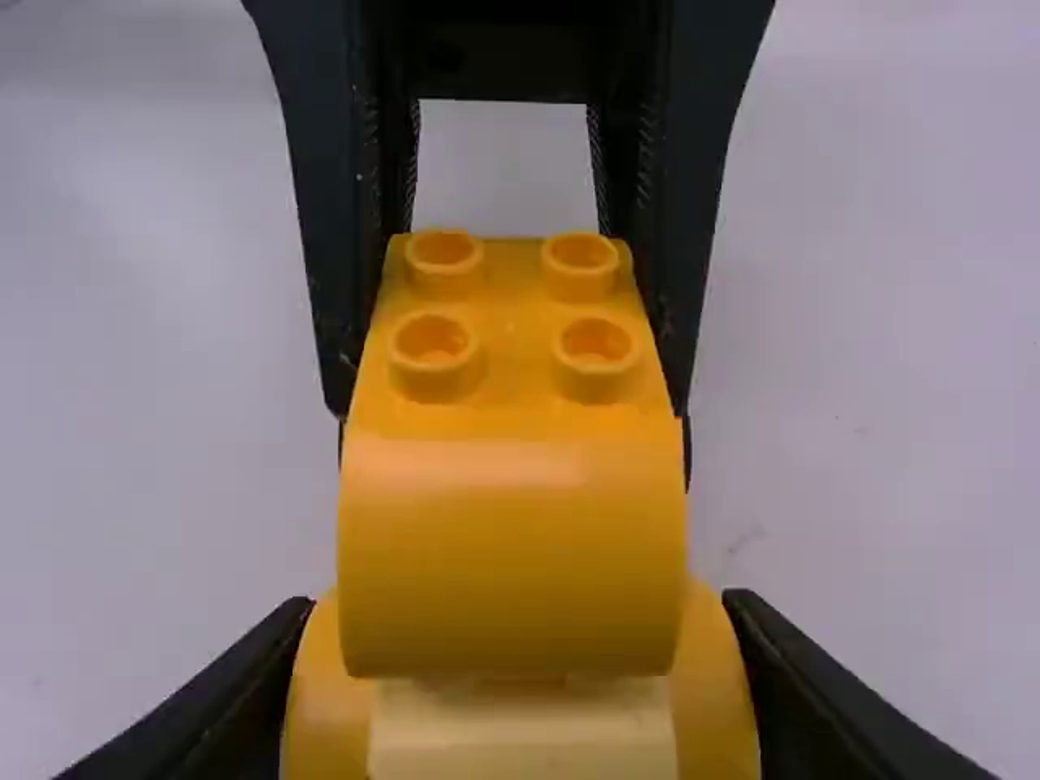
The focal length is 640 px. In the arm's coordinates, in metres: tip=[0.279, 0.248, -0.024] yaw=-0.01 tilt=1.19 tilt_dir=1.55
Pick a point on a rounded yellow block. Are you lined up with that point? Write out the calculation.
Rounded yellow block: at (512, 545)
Spot straight below the gripper: (526, 631)
Offset right in the picture ≈ -0.002 m
Offset up in the picture ≈ -0.009 m (measured in the arm's xy plane; from this camera angle, the point appears above the landing spot)
Picture right, in the arm's axes = (cos(yaw), sin(yaw)) = (cos(-0.01), sin(-0.01)) = (1.000, -0.010)
Picture up, in the arm's axes = (-sin(yaw), cos(yaw)) = (0.010, 1.000)
Move = offset right · picture right + offset up · picture up = -0.002 · (1.000, -0.010) + (-0.009) · (0.010, 1.000) = (-0.002, -0.009) m
New position = tip + move = (0.279, 0.248) + (-0.002, -0.009) = (0.277, 0.239) m
Length of the move = √((-0.002)² + (-0.009)²) = 0.009 m
Lined up (within 0.02 m)? 0.009 < 0.02, so yes
